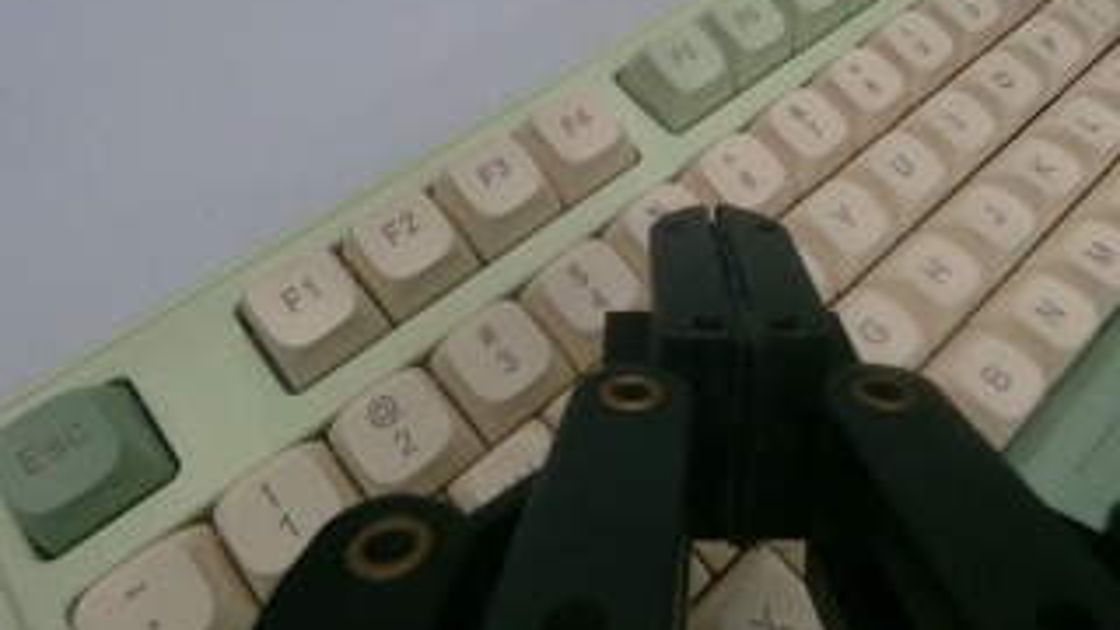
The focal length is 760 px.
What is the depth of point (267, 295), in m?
0.121
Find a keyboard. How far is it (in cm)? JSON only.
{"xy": [1020, 82], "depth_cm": 16.8}
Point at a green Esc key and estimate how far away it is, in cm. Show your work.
Location: (82, 460)
Edge pixels: (42, 405), (114, 513)
Apparent size = sqrt((114 - 42)^2 + (513 - 405)^2) = 130 px
Real size: about 1.8 cm
Depth = focal length * real size / apparent size = 760 * 1.8 / 130 = 10.5 cm
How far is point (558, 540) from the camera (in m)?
0.053
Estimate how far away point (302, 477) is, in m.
0.109
